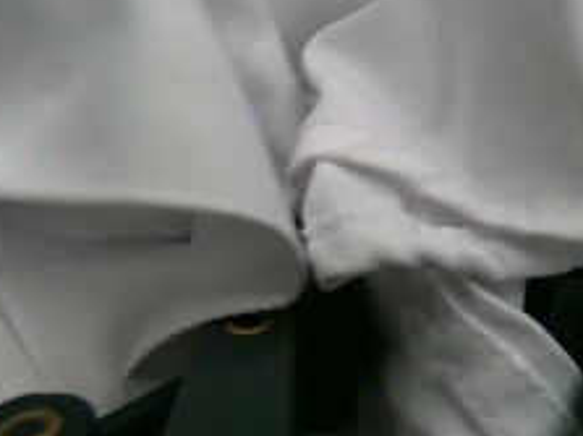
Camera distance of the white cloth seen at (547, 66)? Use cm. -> approximately 7.1 centimetres
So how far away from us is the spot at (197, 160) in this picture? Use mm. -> approximately 78 millimetres
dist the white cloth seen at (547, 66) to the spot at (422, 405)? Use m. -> approximately 0.048 metres
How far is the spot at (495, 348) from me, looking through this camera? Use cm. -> approximately 6.9 centimetres
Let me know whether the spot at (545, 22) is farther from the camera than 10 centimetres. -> no
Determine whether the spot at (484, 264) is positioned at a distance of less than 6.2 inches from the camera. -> yes
